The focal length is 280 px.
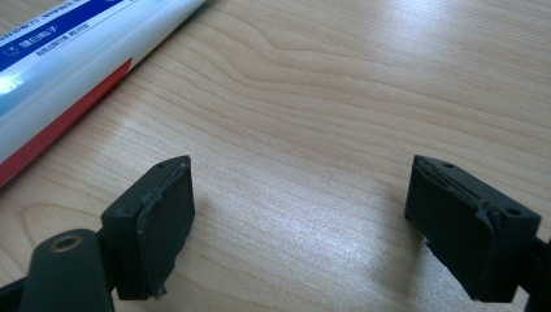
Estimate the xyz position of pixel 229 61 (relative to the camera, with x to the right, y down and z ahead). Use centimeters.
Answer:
(-2.3, -4.7, 14.2)

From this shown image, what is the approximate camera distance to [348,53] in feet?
0.47

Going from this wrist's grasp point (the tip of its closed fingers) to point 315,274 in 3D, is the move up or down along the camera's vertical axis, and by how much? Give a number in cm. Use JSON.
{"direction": "down", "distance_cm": 3.4}

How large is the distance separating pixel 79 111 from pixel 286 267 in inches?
4.18

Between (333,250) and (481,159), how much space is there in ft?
0.24

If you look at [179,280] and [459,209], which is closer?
[459,209]

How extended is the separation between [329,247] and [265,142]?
0.05 meters

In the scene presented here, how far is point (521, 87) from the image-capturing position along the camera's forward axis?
0.13 meters

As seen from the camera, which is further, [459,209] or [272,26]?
[272,26]

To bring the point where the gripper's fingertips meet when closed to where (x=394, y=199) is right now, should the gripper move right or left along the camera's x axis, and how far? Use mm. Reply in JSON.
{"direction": "right", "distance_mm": 37}

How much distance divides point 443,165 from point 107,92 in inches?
5.59

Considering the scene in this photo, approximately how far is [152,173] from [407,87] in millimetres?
117

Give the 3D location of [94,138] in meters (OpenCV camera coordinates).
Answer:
(-0.078, -0.007, 0.121)

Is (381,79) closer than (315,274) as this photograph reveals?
No

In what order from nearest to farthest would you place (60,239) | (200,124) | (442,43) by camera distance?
(60,239), (200,124), (442,43)

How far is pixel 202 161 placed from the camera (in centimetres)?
11.6

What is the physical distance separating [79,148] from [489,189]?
14.4 cm

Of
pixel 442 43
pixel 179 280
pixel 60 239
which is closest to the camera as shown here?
pixel 60 239

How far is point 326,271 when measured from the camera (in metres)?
0.10

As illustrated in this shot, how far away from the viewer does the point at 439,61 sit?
5.54 inches

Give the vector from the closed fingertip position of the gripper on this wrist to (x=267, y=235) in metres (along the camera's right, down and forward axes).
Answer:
(-0.012, 0.022, -0.011)

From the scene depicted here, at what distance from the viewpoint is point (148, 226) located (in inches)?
2.44

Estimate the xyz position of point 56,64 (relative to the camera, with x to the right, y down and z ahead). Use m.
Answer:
(-0.084, -0.035, 0.107)

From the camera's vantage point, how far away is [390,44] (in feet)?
0.48

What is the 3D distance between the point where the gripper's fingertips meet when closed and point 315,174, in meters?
0.007

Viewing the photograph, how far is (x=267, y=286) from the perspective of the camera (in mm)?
94

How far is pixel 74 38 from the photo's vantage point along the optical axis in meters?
0.11
